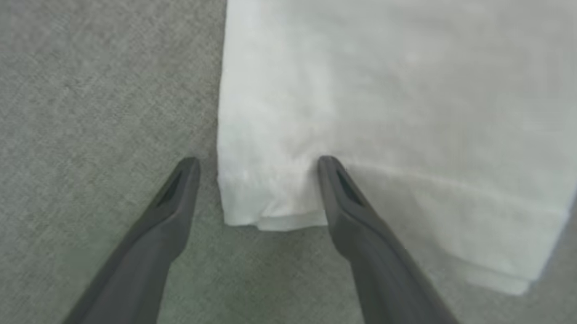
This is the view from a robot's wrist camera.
- camera-to-pixel [215, 165] distance (metres): 0.10
- pixel [201, 14] depth value (metres): 0.09
- nearest to cam (pixel [96, 83]|pixel [446, 276]): pixel [96, 83]
